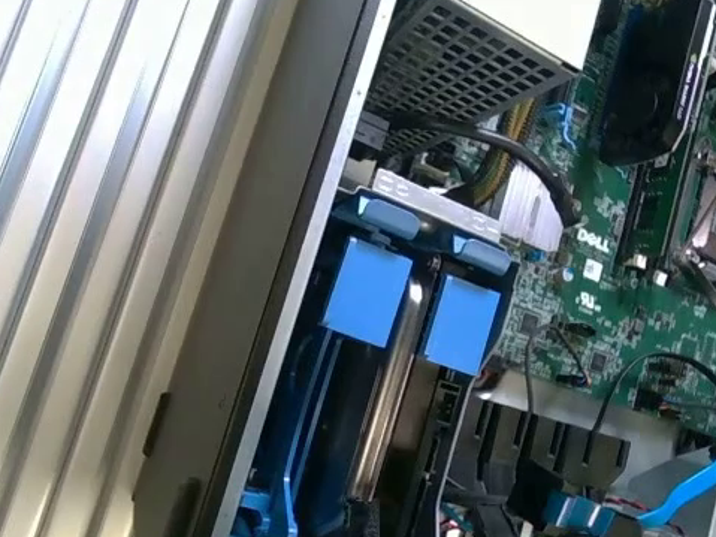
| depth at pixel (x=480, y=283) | 183 millimetres |
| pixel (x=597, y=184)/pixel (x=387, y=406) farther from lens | Pixel (x=597, y=184) |
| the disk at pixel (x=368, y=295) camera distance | 165 millimetres |
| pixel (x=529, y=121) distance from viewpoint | 255 millimetres |
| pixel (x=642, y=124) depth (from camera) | 317 millimetres |
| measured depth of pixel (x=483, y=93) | 212 millimetres |
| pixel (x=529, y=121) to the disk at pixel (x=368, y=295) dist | 135 millimetres |
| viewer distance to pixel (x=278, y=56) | 324 millimetres |
